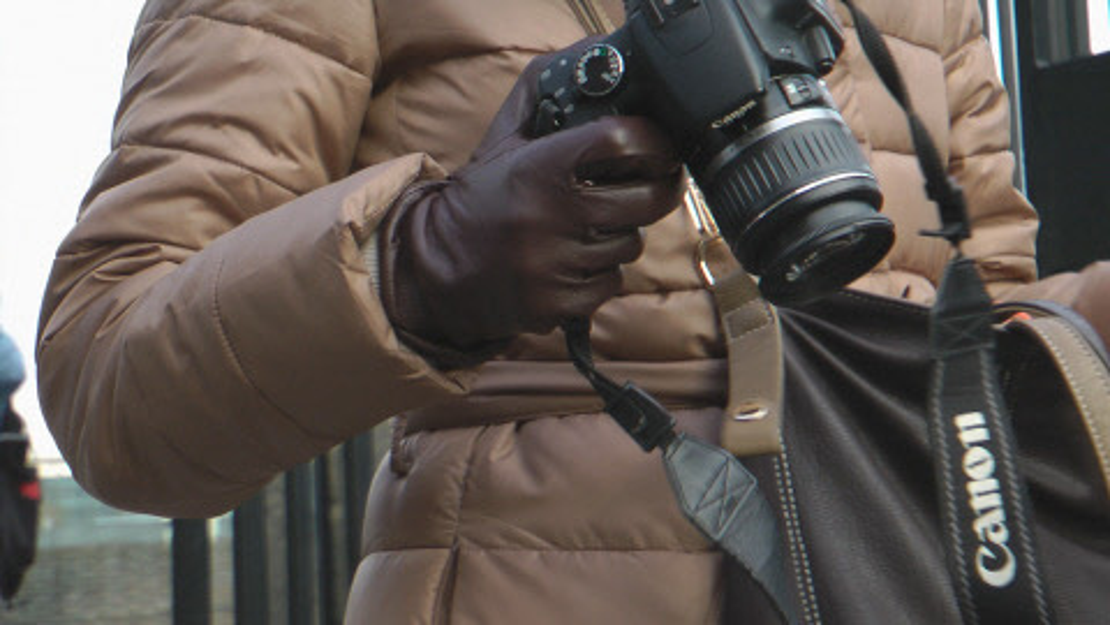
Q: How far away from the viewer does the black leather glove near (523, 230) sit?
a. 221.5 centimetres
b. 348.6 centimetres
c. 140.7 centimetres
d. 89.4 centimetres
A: d
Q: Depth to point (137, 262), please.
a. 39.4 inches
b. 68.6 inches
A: a
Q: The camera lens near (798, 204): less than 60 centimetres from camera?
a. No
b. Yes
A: a
